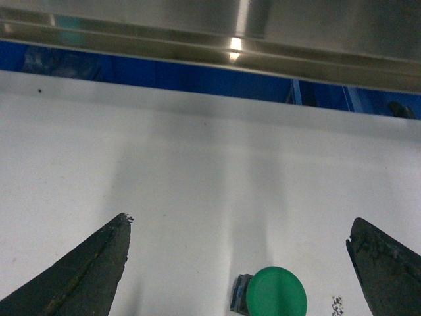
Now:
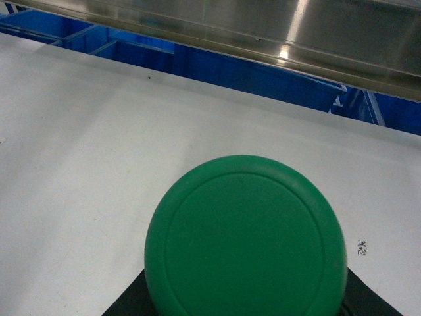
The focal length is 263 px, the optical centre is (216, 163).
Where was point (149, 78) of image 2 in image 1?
[40, 91]
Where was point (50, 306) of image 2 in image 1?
out of view
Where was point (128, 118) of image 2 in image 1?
[11, 166]
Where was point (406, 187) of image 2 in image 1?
[386, 200]
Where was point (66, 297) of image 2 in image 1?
out of view
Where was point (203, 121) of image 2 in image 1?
[121, 151]
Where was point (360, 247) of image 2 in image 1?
[335, 307]
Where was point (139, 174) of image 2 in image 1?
[30, 261]
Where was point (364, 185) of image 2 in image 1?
[337, 209]
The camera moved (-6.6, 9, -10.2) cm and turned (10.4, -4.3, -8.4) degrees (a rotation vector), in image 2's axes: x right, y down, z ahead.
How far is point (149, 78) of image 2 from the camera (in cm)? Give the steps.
Match in image 1: (40, 91)
Lens distortion: small
Corrected for the turn = (40, 91) rotated by (-10.4, 4.3, 8.4) degrees = (81, 121)
Shift in x = 81 - 149 = -68 px
Pixels from centre = 81 - 216 = -135 px
Depth = (focal length × move right - pixels from centre × move ahead) / shift = (263 × (-6.6) - (-135) × (-10.2)) / (-68) = (-1735.8 - 1377) / (-68) = -3112.8 / (-68) = 45.8 cm
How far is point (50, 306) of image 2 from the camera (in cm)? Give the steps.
Match in image 1: out of view, so can't triangulate
Estimated depth ≈ 22.9 cm
